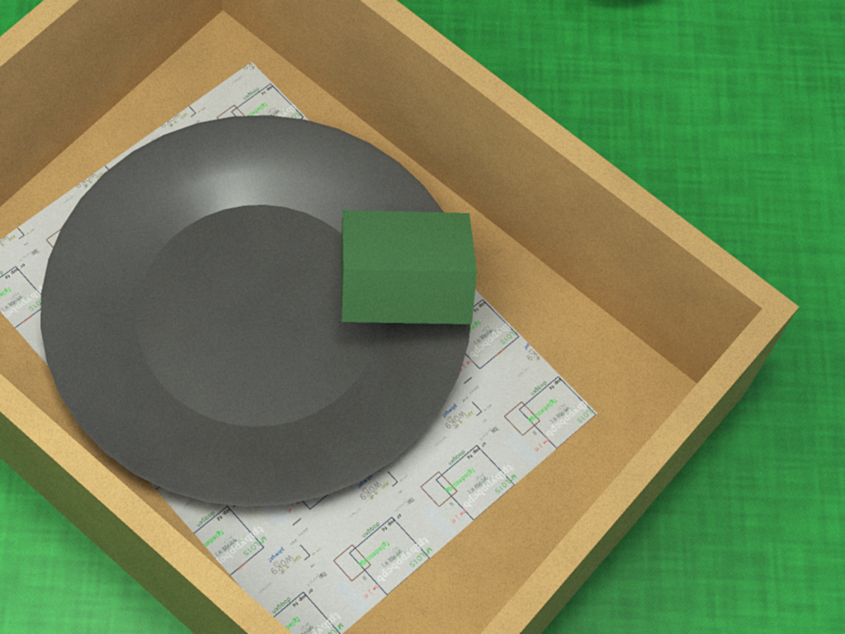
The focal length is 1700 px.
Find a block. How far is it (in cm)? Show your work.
Position in the image: (407, 267)
Edges: (340, 266), (476, 268)
Apparent span = √((476 − 340)² + (268 − 266)²) = 136 px
Real span ≈ 7.1 cm
Depth = focal length × real span / apparent span = 1700 × 7.1 / 136 = 88.8 cm
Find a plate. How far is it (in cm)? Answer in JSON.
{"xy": [238, 315], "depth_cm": 94.8}
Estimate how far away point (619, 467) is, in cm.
92.9
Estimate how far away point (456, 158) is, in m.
0.959
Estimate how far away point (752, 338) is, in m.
0.836
